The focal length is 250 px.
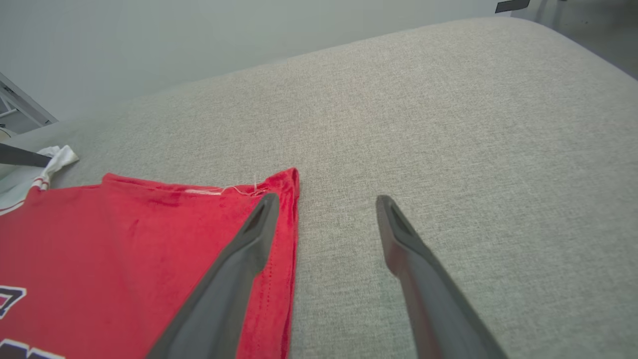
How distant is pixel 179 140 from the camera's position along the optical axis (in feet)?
0.81

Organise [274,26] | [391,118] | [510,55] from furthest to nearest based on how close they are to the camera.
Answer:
[274,26] > [510,55] > [391,118]

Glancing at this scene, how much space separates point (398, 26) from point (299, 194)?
497mm

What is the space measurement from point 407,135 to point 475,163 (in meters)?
0.05

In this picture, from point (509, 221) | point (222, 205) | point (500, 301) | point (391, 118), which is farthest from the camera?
point (391, 118)

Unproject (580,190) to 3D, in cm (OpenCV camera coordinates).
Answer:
(16.3, 0.8, 14.5)

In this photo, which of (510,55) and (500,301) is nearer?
(500,301)

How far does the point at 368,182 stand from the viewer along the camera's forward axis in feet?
0.57

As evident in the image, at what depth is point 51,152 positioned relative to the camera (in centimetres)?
27.5

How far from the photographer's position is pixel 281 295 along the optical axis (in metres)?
0.14

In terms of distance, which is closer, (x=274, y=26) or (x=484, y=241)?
(x=484, y=241)

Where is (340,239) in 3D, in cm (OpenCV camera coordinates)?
(1.4, 3.9, 15.3)

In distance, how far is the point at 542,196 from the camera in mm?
147

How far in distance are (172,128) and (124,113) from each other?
0.408 ft

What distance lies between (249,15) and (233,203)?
1.508 feet

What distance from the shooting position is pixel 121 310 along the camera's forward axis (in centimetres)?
15.0

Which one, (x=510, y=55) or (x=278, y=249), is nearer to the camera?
(x=278, y=249)

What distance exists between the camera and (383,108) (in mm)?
219

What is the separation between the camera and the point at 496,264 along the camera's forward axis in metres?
0.13

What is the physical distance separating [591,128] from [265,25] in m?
0.53

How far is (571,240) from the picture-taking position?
0.423 ft

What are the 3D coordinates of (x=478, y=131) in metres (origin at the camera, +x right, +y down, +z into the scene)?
(0.123, -0.035, 0.185)

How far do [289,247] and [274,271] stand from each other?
0.66 inches
